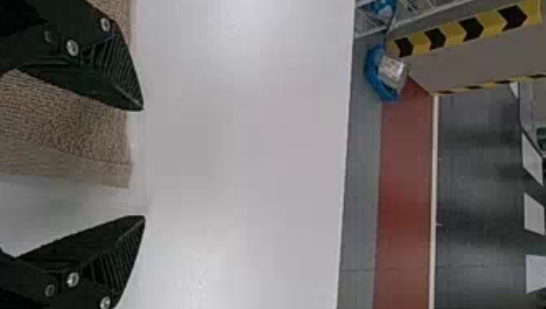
Quick sanity check: the point at (160,66) more than 0.1 m out from the camera? True or false? True.
Calculate the distance from the towel at (56,130) to the point at (500,285). I need it in m. 5.09 m.
Distance of the point at (23,232) from the lens? I need it in m. 0.18 m.
Does the towel at (56,130) lie beyond 0.1 m of the camera? True or false? True.
what is distance of the point at (356,153) to the camera
I need it in m. 1.98 m.
